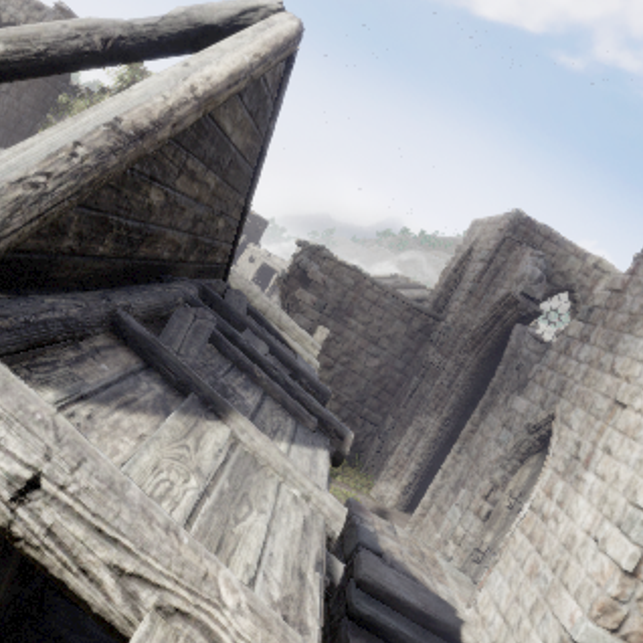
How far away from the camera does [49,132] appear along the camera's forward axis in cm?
344

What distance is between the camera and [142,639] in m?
2.38

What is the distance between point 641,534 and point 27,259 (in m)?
9.21

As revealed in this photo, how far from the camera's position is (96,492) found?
8.47ft

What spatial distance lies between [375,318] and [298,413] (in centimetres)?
1721

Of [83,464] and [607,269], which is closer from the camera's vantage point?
[83,464]

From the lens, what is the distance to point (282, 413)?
21.2 ft

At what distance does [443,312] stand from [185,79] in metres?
20.5

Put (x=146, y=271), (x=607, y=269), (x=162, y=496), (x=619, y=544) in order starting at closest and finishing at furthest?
(x=162, y=496) < (x=146, y=271) < (x=619, y=544) < (x=607, y=269)

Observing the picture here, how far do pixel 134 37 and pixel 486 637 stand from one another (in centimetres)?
1110

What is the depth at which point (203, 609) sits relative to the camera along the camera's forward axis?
260cm

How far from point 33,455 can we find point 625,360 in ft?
38.5

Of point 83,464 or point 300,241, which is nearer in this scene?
point 83,464

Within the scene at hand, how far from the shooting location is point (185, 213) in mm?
6344

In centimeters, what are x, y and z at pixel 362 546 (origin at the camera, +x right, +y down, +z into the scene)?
(78, 420, 1297)

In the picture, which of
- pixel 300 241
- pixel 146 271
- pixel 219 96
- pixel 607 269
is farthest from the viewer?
pixel 300 241

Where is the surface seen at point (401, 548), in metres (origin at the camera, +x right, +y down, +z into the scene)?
(1.64, 4.61, 14.15)

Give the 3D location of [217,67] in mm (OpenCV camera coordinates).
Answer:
(-819, -2006, 4861)

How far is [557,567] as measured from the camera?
36.3 ft

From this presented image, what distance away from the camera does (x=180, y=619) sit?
2567 mm

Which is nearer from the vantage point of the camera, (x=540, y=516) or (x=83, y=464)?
(x=83, y=464)

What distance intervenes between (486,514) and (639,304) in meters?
5.50

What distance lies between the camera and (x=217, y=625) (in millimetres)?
2605
